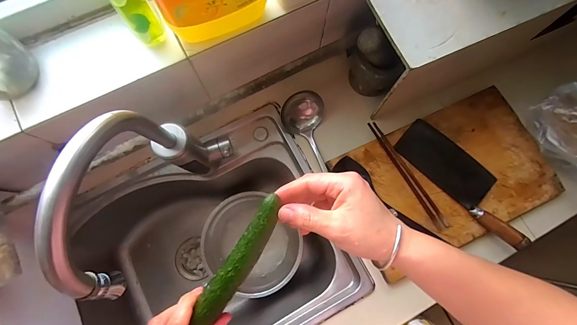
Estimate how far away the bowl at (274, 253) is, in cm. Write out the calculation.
Edge pixels: (251, 191), (251, 298)
Physical size ≈ 28.2 cm
Size in the image = 298 - 191 = 107 px
Focal length ≈ 280 px
Distance from the camera = focal length · physical size / size in the image = 280 · 28.2 / 107 = 73.8 cm
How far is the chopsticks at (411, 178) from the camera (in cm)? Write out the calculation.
Edge pixels: (372, 122), (444, 229)
Physical size ≈ 26.1 cm
Size in the image = √((444 - 372)² + (229 - 122)²) = 129 px
Distance from the camera = focal length · physical size / size in the image = 280 · 26.1 / 129 = 56.7 cm
